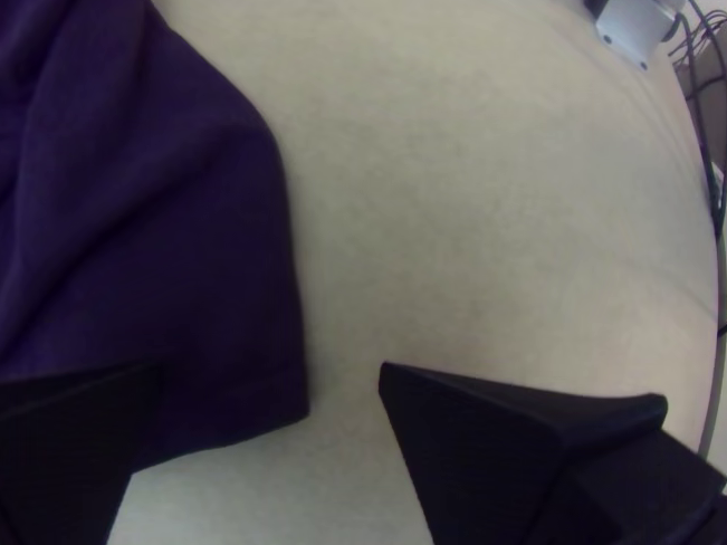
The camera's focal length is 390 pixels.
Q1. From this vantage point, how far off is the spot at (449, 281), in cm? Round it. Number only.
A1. 15

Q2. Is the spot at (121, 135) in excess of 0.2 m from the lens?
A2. no

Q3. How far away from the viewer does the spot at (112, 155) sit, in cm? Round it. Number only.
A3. 11

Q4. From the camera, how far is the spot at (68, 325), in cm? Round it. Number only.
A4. 10

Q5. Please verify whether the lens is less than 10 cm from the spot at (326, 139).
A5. no

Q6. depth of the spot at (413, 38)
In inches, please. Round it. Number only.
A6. 7

